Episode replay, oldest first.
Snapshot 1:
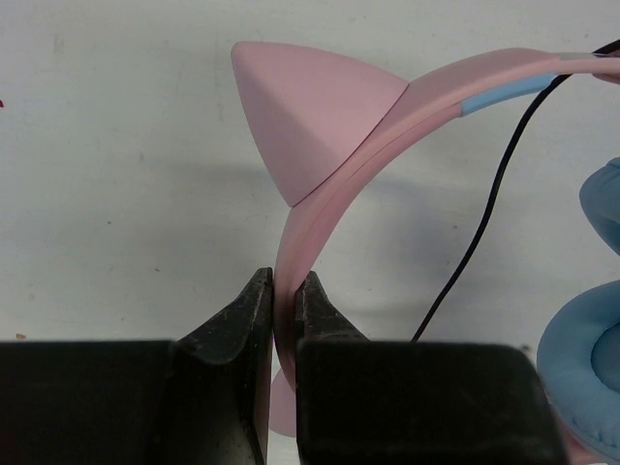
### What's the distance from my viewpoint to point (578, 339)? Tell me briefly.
Roughly 16 centimetres.

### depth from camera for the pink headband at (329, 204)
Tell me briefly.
Close to 11 centimetres.

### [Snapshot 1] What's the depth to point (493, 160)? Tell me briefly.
Looks like 30 centimetres.

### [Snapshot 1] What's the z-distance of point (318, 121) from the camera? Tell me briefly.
About 10 centimetres.

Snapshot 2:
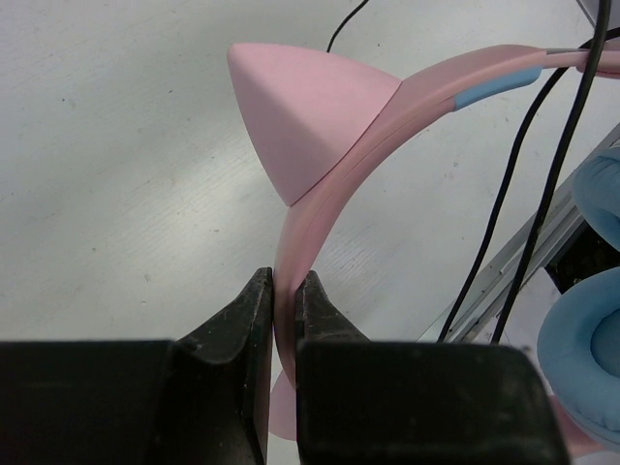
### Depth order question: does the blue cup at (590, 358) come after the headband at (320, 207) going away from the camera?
Yep

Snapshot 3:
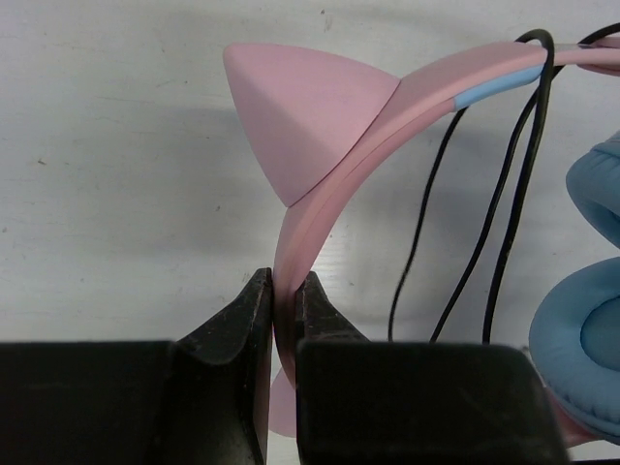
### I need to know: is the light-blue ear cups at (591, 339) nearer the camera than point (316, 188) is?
Nope

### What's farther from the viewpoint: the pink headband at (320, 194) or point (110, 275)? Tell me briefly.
Point (110, 275), by depth.

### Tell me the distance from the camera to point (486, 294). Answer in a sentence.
It's about 26 centimetres away.

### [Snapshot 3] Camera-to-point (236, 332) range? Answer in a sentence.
That's 8 centimetres.

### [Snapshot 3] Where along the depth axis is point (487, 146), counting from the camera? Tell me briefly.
Roughly 24 centimetres from the viewpoint.

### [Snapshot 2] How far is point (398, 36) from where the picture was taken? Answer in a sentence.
Its depth is about 41 centimetres.

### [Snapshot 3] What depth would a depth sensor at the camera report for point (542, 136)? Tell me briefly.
Depth: 24 centimetres.

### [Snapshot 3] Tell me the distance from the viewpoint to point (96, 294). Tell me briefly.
22 centimetres, roughly.

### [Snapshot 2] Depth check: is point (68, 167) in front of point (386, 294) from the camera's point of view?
Yep

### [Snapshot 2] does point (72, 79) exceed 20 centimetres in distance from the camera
Yep

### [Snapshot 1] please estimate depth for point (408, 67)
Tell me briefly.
29 centimetres or so.

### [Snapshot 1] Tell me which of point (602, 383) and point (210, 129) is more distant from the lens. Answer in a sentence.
That's point (210, 129).

